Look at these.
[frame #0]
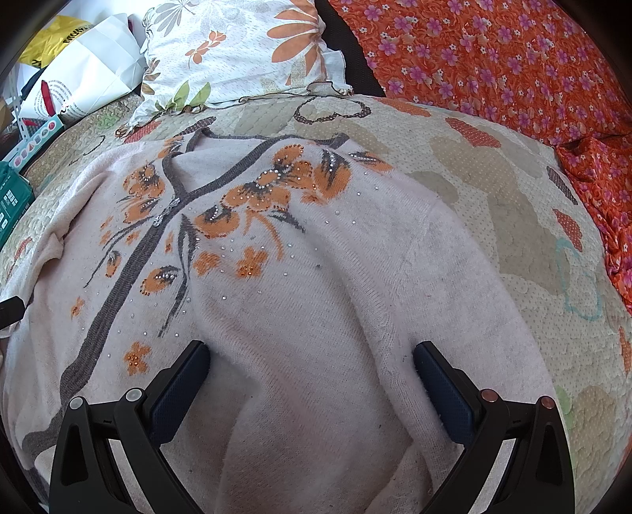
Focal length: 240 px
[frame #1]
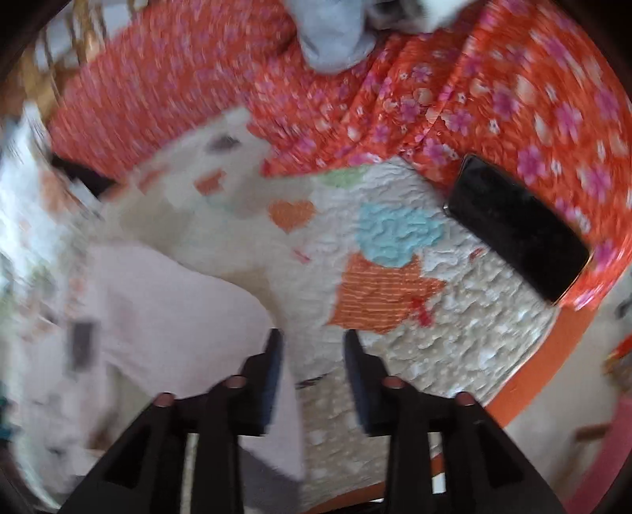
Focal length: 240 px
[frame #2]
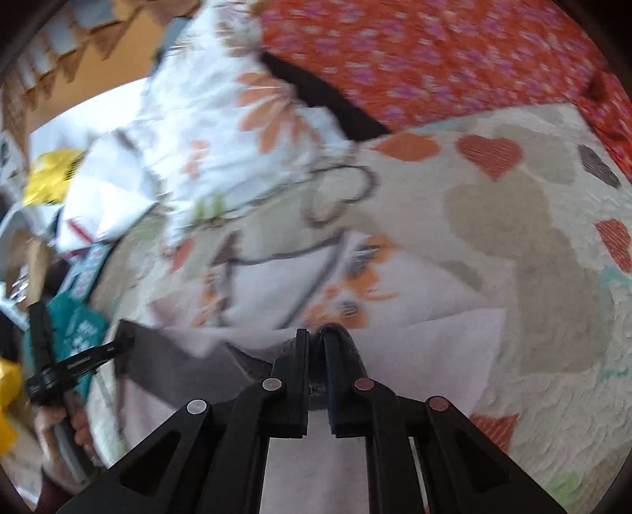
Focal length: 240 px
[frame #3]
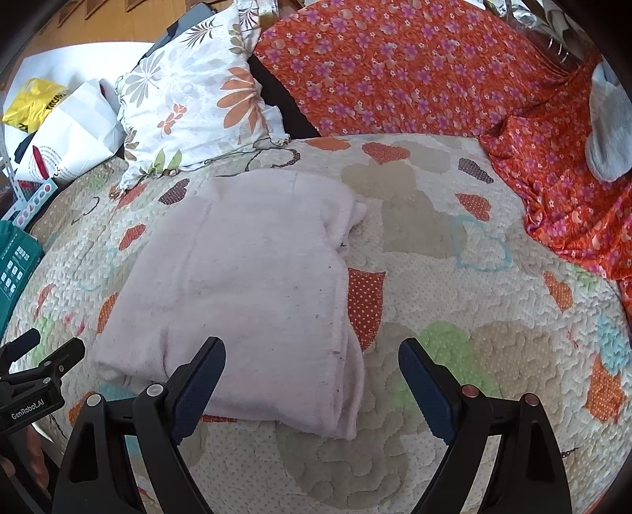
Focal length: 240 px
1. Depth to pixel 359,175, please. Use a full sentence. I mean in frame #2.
Relative to the camera, pixel 359,175 sits at a depth of 11.6 in.
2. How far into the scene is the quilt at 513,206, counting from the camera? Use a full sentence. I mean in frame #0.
The distance between the lens and the quilt at 513,206 is 6.8 in.
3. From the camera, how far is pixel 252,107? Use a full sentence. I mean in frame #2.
The distance from the camera to pixel 252,107 comes out to 11.5 in.
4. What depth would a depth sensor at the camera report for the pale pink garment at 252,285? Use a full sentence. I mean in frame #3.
The range from the camera to the pale pink garment at 252,285 is 7.3 in.
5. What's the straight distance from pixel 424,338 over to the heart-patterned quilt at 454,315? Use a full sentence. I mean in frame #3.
The segment joining pixel 424,338 and the heart-patterned quilt at 454,315 has a length of 1.6 in.
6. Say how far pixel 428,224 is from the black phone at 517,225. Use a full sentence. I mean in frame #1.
The segment joining pixel 428,224 and the black phone at 517,225 has a length of 4.0 in.
